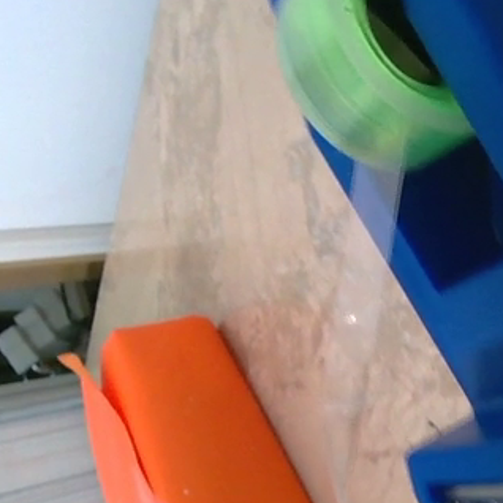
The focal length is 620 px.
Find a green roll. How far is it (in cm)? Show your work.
Position in the image: (358, 70)
Edge pixels: (292, 90), (417, 38)
Apparent size = sqrt((417 - 292)^2 + (90 - 38)^2) = 135 px
True size: about 2.4 cm
Distance = focal length * true size / apparent size = 620 * 2.4 / 135 = 11.0 cm
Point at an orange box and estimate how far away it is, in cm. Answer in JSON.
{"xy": [200, 427], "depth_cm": 32.6}
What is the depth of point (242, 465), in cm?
31.9
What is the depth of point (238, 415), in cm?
34.0
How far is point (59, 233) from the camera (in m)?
0.72
